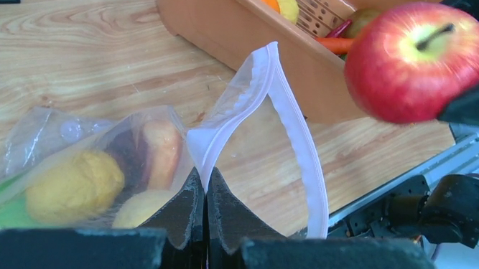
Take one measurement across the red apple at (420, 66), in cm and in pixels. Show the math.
True size: about 6.6 cm
Edges: (379, 16), (449, 101)
Size in pixels = sqrt((449 - 379)^2 + (101 - 16)^2) = 110 px
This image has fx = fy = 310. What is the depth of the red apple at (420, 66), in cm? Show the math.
Distance from the camera = focal length * true size / size in pixels = 310 * 6.6 / 110 = 18.6 cm
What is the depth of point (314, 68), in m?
0.341
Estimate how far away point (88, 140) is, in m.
0.358
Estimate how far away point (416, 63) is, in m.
0.178
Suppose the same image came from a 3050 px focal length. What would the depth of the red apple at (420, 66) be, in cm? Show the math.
Distance from the camera = focal length * true size / size in pixels = 3050 * 6.6 / 110 = 183.0 cm
